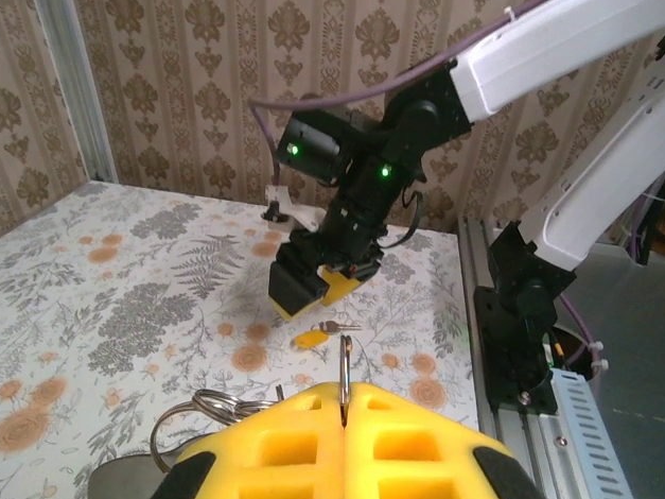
the spot at x=635, y=320 camera depth	566 millimeters
the spot at x=527, y=417 distance to camera	429 millimeters
camera range to the spot at x=370, y=269	453 millimeters
depth of the spot at x=573, y=192	387 millimeters
closer to viewer the spot at x=385, y=340 vs the spot at x=284, y=297	the spot at x=284, y=297
estimated depth of the spot at x=456, y=203	759 millimeters
